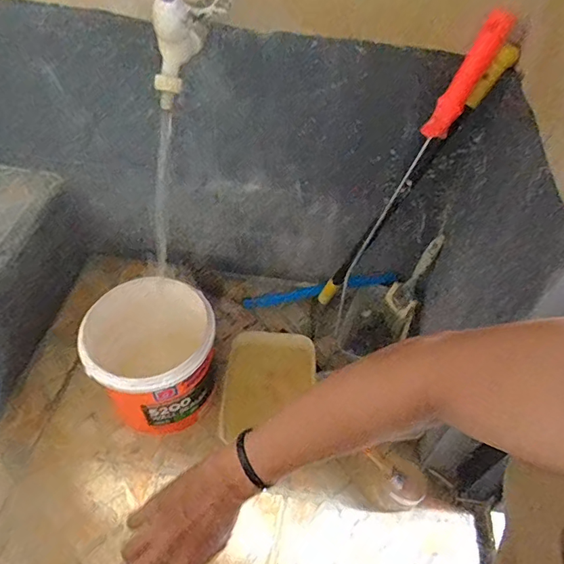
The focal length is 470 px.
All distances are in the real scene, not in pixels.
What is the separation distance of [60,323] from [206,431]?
360 mm

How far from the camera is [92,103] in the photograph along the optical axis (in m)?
0.728

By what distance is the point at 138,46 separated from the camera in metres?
0.655

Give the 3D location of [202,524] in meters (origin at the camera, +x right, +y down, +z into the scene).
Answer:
(-0.081, 0.246, 0.479)

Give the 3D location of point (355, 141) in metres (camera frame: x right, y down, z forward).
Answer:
(0.112, -0.215, 0.710)

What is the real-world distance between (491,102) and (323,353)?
0.504 metres

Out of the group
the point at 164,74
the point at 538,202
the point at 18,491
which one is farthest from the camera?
the point at 18,491

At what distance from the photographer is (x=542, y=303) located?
0.415 metres

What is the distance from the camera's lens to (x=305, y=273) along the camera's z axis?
941 mm

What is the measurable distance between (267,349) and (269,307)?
0.399 feet

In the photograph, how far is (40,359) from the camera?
851 mm

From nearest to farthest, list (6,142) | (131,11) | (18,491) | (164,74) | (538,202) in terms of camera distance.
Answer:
(538,202) → (164,74) → (131,11) → (18,491) → (6,142)

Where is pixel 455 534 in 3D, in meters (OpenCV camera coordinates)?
(0.248, 0.361, 0.671)

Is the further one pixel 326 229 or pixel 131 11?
pixel 326 229

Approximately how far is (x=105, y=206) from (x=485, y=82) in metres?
0.671

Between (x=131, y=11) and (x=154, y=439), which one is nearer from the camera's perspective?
(x=131, y=11)

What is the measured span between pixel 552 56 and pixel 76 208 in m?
0.778

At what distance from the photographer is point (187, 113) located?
732 millimetres

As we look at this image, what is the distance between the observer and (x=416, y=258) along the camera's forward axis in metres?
0.832

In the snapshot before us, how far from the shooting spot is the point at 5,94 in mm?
737

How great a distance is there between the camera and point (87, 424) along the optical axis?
762mm

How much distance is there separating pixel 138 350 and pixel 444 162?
1.827 ft

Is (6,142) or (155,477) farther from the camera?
(6,142)
